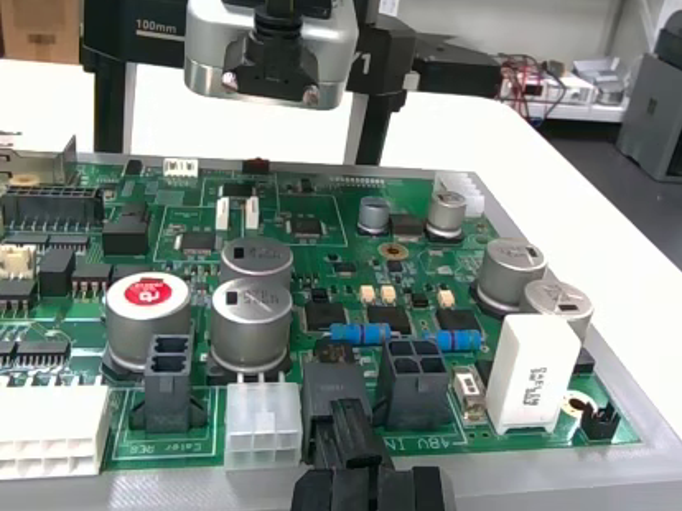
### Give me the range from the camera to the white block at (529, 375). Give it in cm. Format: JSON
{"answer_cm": 14}

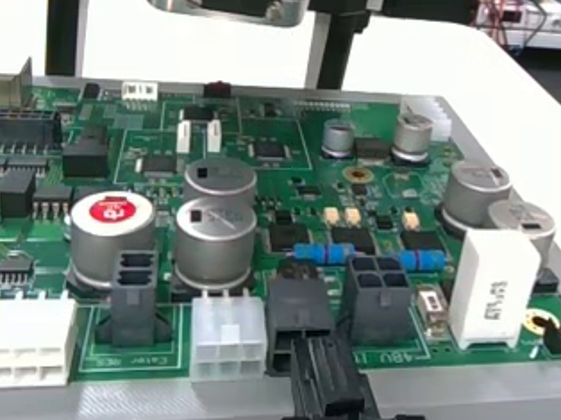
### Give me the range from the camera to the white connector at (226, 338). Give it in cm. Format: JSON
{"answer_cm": 14}

